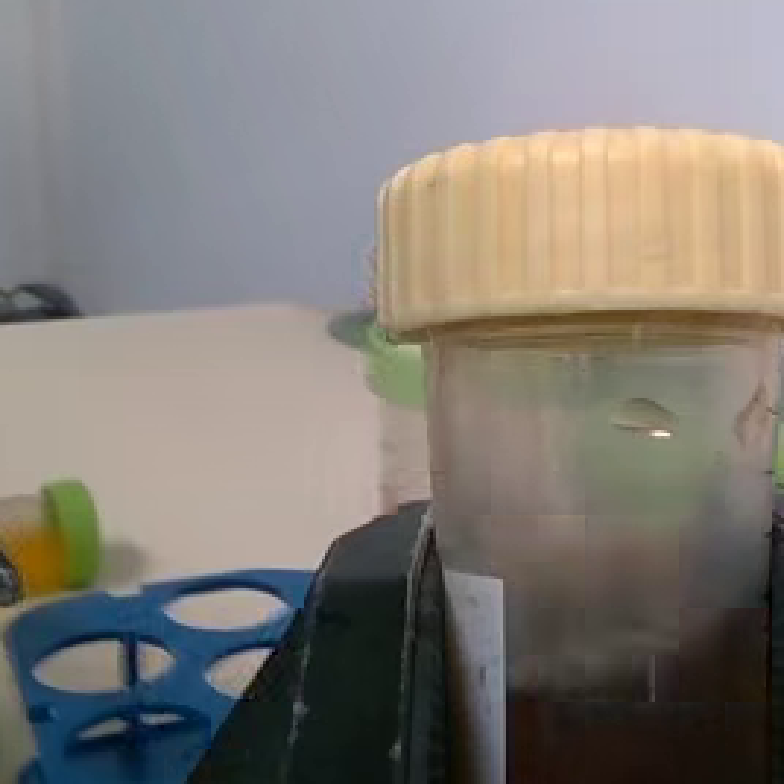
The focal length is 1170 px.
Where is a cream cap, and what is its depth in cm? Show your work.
Pixel: (604, 217)
Edges: (603, 130), (604, 311)
Size in the image = √((604 - 603)² + (311 - 130)²) = 181 px
True size ≈ 1.1 cm
Depth = focal length · true size / size in the image = 1170 · 1.1 / 181 = 7.1 cm
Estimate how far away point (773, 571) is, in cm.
8.6
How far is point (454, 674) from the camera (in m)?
0.084
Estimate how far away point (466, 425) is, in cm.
8.2
